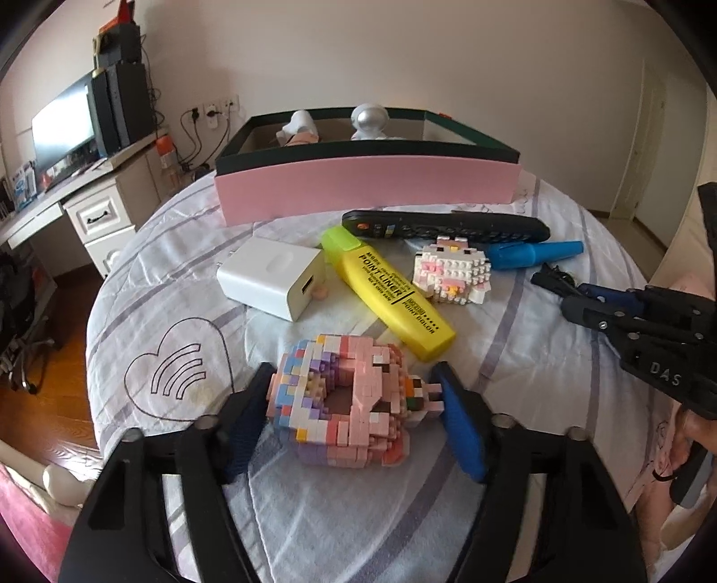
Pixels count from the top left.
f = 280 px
### Would pushing the white charger @ (269,276) to the right, as seen from the camera, move it toward the yellow highlighter @ (386,292)?
yes

### Suppose the white charger @ (269,276) and the yellow highlighter @ (386,292) trade spots. Would the white charger @ (269,276) then be the one farther left in the image?
no

